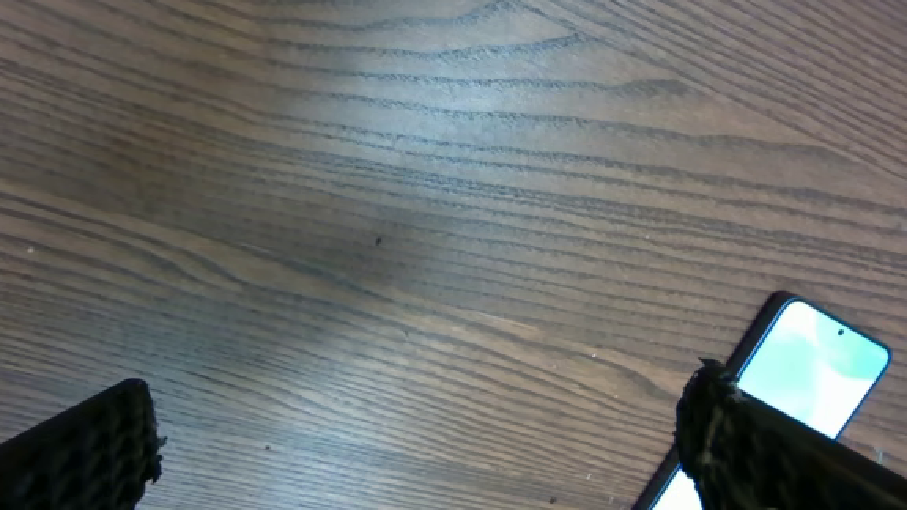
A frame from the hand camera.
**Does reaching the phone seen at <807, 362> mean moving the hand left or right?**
Right.

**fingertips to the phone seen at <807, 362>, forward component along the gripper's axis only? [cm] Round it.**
12 centimetres.

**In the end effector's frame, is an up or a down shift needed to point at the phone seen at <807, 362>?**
Down.

